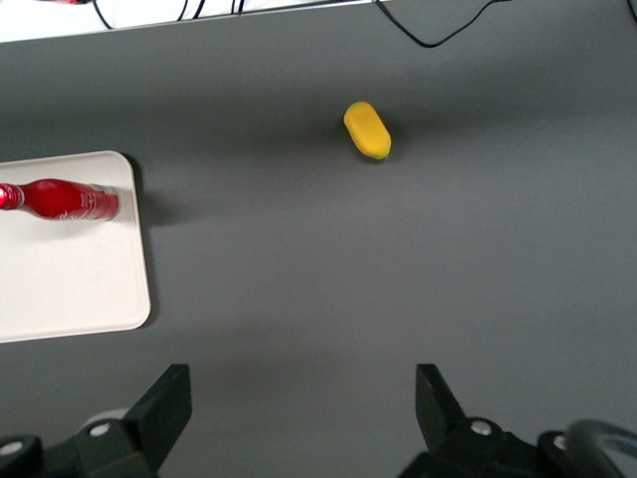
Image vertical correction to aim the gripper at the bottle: up
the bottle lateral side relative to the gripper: left
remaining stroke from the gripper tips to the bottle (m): 0.299
